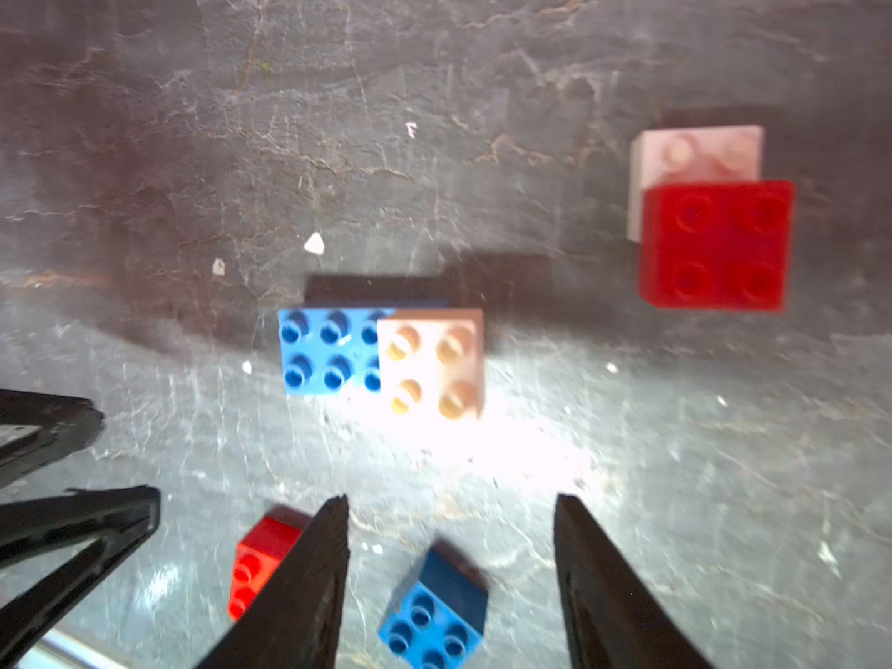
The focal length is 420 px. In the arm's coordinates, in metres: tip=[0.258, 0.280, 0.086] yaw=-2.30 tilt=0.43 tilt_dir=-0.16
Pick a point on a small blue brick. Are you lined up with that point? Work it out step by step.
Small blue brick: pixel (329, 338)
Spot straight below the gripper: (493, 402)
Offset right in the picture ≈ -0.058 m
Offset up in the picture ≈ 0.026 m
Picture right, in the arm's axes = (cos(yaw), sin(yaw)) = (cos(-2.30), sin(-2.30)) = (-0.666, -0.746)
Picture up, in the arm's axes = (-sin(yaw), cos(yaw)) = (0.746, -0.666)
Move = offset right * picture right + offset up * picture up = -0.058 * (-0.666, -0.746) + 0.026 * (0.746, -0.666) = (0.058, 0.026) m
New position = tip + move = (0.258, 0.280) + (0.058, 0.026) = (0.316, 0.306) m
Distance to move = sqrt(0.058^2 + 0.026^2) = 0.064 m
Lined up (within 0.02 m)? 0.064 >= 0.02, so no
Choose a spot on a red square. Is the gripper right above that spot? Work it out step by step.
Red square: pixel (717, 229)
Spot straight below the gripper: (493, 402)
Offset right in the picture ≈ 0.062 m
Offset up in the picture ≈ 0.064 m
Picture right, in the arm's axes = (cos(yaw), sin(yaw)) = (cos(-2.30), sin(-2.30)) = (-0.666, -0.746)
Picture up, in the arm's axes = (-sin(yaw), cos(yaw)) = (0.746, -0.666)
Move = offset right * picture right + offset up * picture up = 0.062 * (-0.666, -0.746) + 0.064 * (0.746, -0.666) = (0.006, -0.089) m
New position = tip + move = (0.258, 0.280) + (0.006, -0.089) = (0.264, 0.191) m
Distance to move = sqrt(0.006^2 + (-0.089)^2) = 0.089 m
Lined up (within 0.02 m)? 0.089 >= 0.02, so no
